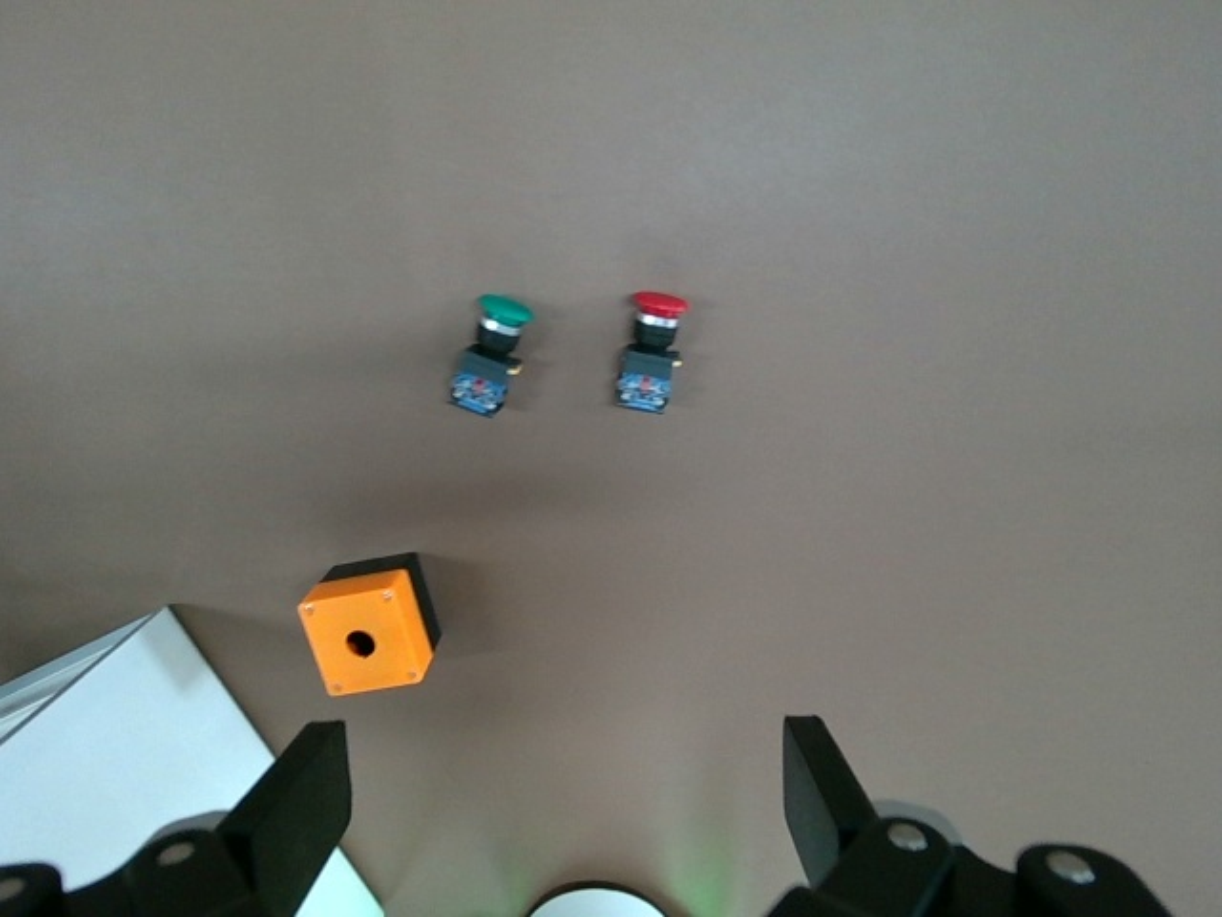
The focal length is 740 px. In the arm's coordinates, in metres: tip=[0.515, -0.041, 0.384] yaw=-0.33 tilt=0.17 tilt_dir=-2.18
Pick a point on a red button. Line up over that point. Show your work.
Red button: pixel (653, 352)
Going straight down, the gripper lands at: (618, 401)
Error right in the image: about 0.025 m
Error up in the image: about 0.033 m
Image right, in the arm's axes = (cos(yaw), sin(yaw)) = (cos(-0.33), sin(-0.33)) = (0.946, -0.324)
Image up, in the arm's axes = (-sin(yaw), cos(yaw)) = (0.324, 0.946)
Move = error right * image right + error up * image up = 0.025 * (0.946, -0.324) + 0.033 * (0.324, 0.946) = (0.034, 0.023) m
New position = tip + move = (0.515, -0.041) + (0.034, 0.023) = (0.549, -0.018) m
Distance to move = sqrt(0.034^2 + 0.023^2) = 0.041 m
Lined up before moving (within 0.02 m)? 0.041 >= 0.02, so no
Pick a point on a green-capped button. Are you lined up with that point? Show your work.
Green-capped button: pixel (491, 356)
Going straight down, the gripper lands at: (618, 401)
Error right in the image: about -0.088 m
Error up in the image: about 0.031 m
Image right, in the arm's axes = (cos(yaw), sin(yaw)) = (cos(-0.33), sin(-0.33)) = (0.946, -0.324)
Image up, in the arm's axes = (-sin(yaw), cos(yaw)) = (0.324, 0.946)
Move = error right * image right + error up * image up = -0.088 * (0.946, -0.324) + 0.031 * (0.324, 0.946) = (-0.073, 0.058) m
New position = tip + move = (0.515, -0.041) + (-0.073, 0.058) = (0.442, 0.017) m
Distance to move = sqrt((-0.073)^2 + 0.058^2) = 0.093 m
Lined up (within 0.02 m)? 0.093 >= 0.02, so no
